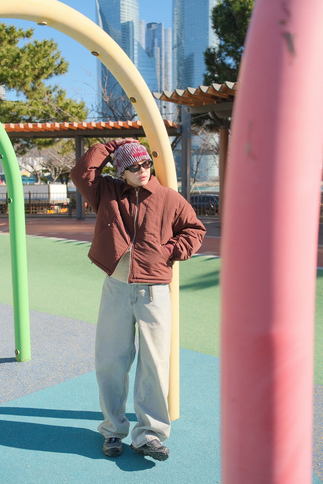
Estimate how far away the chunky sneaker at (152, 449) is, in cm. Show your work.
Edge pixels: (130, 444), (168, 457)
Actual size across the view ≈ 21.7 cm
Apparent size = √((168 − 130)² + (457 − 444)²) = 40 px
Focal length ≈ 520 px
Distance = focal length × actual size / apparent size = 520 × 21.7 / 40 = 282.1 cm
